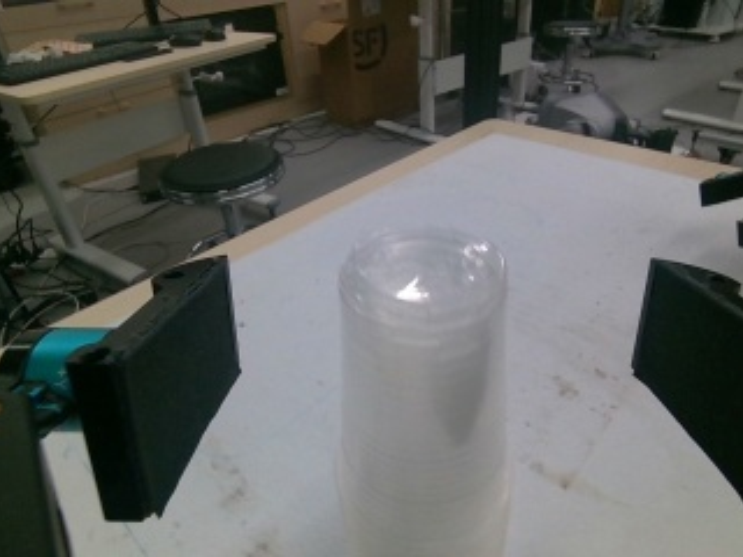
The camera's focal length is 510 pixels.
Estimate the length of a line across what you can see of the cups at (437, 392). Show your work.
Actual size ≈ 5.2 cm
Opposite edges: (342, 392), (502, 392)
Size in the image = 502 - 342 = 160 px
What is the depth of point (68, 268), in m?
1.724
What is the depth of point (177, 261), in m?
1.726
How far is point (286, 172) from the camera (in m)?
2.227
